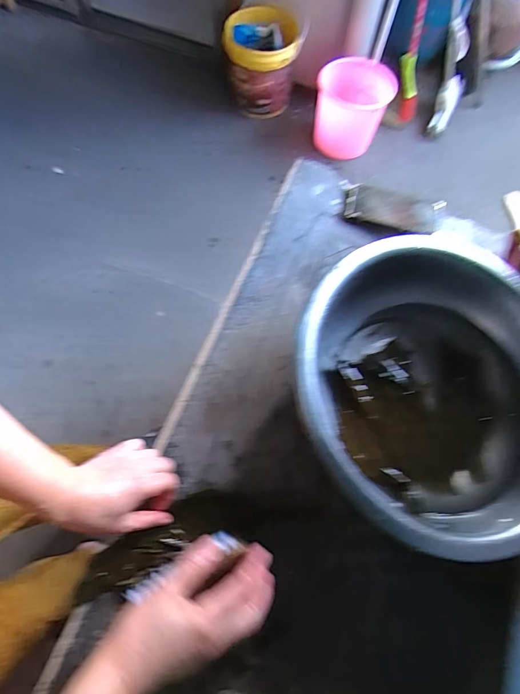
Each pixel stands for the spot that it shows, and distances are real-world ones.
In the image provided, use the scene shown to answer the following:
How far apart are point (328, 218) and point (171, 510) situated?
0.50 metres

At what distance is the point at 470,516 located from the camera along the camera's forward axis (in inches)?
18.59

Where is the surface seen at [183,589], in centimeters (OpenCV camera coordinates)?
(-6.9, 21.6, 35.2)

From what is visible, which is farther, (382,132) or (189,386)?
(382,132)

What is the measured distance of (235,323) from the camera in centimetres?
56.2

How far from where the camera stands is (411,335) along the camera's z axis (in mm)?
584

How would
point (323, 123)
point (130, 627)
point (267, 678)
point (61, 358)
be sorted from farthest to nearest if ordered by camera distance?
point (323, 123), point (61, 358), point (267, 678), point (130, 627)

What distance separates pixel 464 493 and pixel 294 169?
566mm

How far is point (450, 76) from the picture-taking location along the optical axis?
1.82m

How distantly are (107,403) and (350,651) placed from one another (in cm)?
98.5

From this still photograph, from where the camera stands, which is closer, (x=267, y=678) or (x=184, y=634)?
(x=184, y=634)

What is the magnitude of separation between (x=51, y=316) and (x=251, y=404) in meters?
1.10

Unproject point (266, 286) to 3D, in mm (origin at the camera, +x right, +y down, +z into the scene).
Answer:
(9, -90, 588)

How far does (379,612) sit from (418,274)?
434 millimetres

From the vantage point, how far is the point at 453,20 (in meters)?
1.74

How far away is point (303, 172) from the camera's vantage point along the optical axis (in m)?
0.69

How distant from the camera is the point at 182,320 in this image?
135.0 cm

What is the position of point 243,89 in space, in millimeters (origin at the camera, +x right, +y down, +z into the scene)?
(-78, -1187, 1814)

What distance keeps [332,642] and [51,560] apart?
2.209ft

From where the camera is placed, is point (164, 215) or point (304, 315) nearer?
point (304, 315)

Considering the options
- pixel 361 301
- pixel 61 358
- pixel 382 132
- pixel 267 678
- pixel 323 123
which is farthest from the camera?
pixel 382 132

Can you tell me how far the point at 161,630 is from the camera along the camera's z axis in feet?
1.04

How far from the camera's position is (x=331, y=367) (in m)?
0.55
